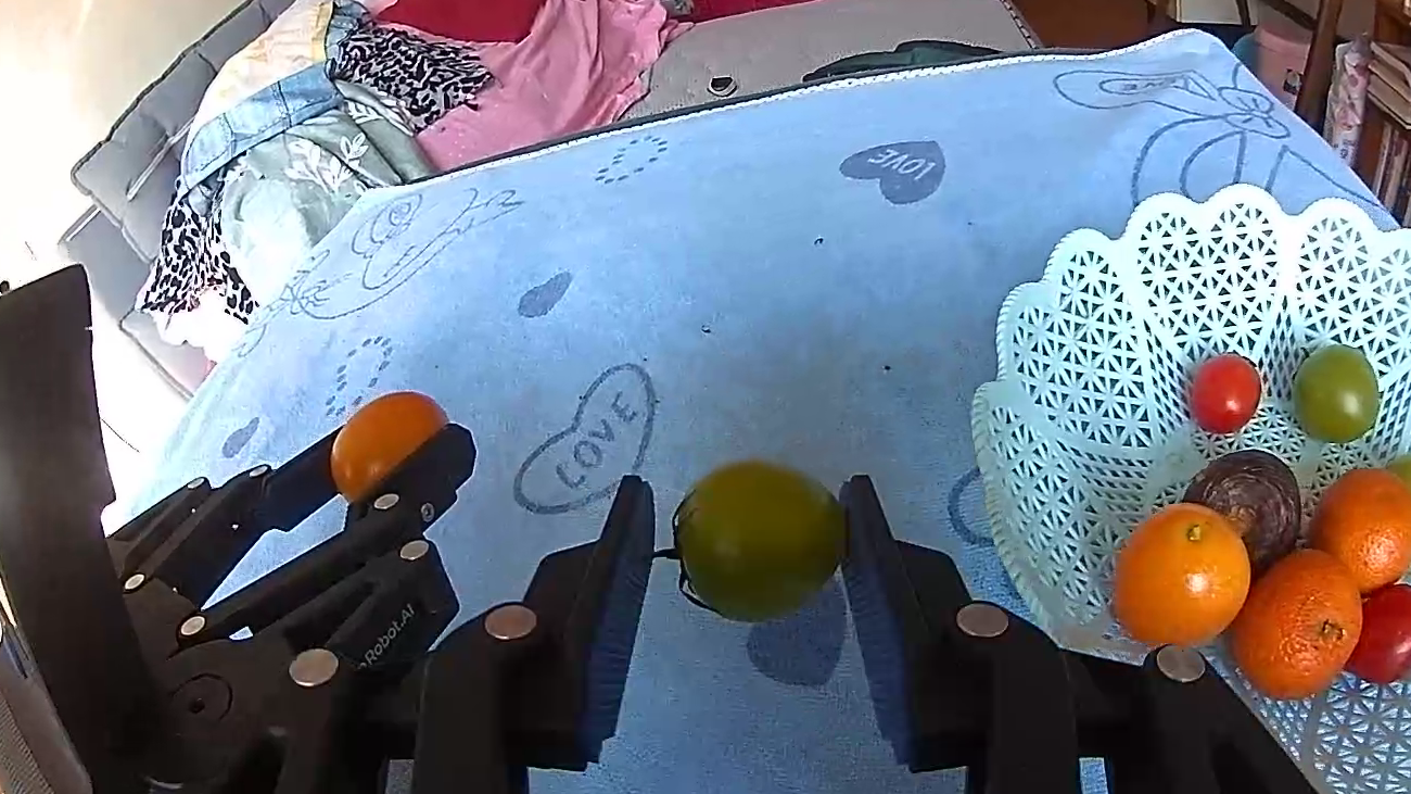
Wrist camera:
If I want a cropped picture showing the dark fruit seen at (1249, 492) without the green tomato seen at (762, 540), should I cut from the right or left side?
left
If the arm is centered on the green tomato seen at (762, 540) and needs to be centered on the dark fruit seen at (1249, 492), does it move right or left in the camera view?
right
